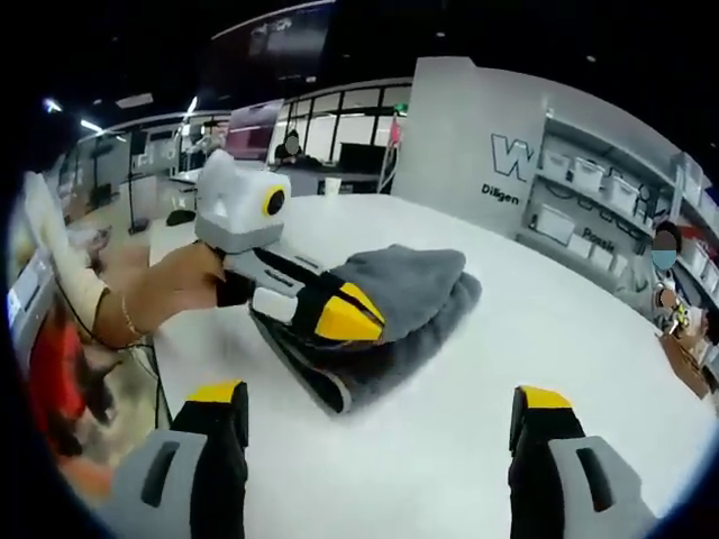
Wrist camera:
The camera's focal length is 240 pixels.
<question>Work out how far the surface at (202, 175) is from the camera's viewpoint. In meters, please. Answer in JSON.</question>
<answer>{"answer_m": 0.136}</answer>
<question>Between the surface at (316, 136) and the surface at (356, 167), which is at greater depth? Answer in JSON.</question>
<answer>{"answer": "surface at (316, 136)"}</answer>
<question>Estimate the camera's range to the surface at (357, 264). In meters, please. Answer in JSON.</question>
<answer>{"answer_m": 0.377}</answer>
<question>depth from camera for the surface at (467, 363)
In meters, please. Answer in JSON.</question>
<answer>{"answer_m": 0.260}</answer>
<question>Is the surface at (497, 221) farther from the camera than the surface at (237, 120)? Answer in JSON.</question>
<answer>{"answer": true}</answer>
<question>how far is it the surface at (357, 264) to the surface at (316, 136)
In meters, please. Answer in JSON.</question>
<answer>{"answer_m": 5.093}</answer>
